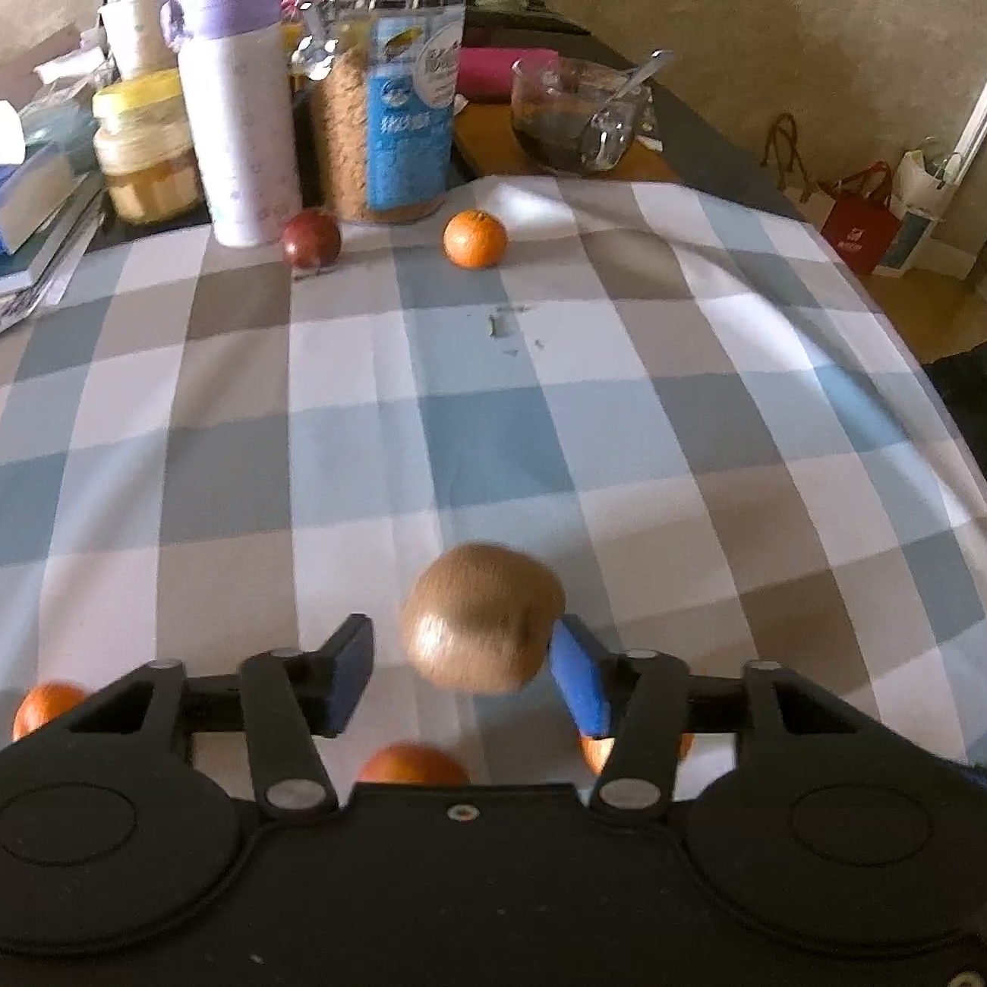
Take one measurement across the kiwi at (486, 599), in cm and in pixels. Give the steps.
Actual size ≈ 5.2 cm
Edge pixels: (451, 689), (507, 548)
Size in pixels = √((507 - 451)² + (689 - 548)²) = 152 px
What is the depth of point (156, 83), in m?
0.265
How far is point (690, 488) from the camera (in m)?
0.261
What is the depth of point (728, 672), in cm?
21.6
